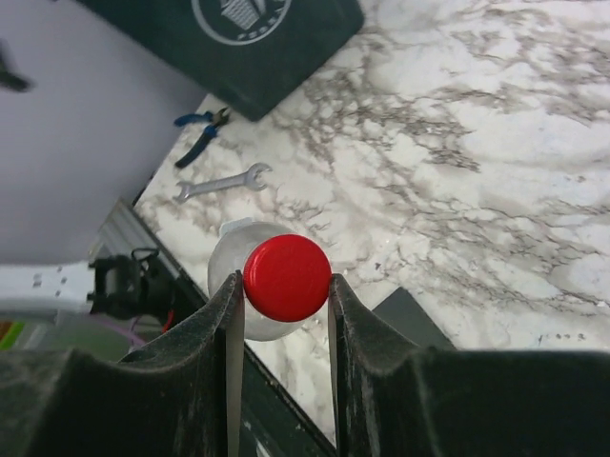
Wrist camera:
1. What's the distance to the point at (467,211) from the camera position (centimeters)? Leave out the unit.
44.9
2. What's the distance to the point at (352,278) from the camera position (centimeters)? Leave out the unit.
50.0
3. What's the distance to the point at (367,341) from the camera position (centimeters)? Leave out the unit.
7.9
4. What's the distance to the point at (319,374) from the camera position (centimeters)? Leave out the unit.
48.6
